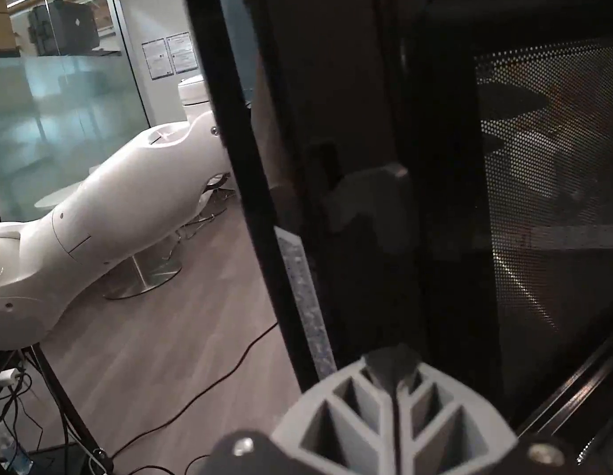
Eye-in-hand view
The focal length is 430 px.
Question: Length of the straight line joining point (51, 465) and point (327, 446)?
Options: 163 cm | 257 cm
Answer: 163 cm

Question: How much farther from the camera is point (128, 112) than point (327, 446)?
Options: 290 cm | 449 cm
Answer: 449 cm

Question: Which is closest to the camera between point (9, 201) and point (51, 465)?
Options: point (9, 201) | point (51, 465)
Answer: point (51, 465)

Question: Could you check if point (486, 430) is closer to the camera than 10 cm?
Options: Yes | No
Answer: Yes

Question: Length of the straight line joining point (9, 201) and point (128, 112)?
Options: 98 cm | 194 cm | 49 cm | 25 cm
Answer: 194 cm

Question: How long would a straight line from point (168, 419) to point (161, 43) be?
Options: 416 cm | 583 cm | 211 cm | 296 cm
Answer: 416 cm

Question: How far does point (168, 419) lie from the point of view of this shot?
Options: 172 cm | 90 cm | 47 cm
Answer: 172 cm

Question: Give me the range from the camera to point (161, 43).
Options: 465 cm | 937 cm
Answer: 465 cm

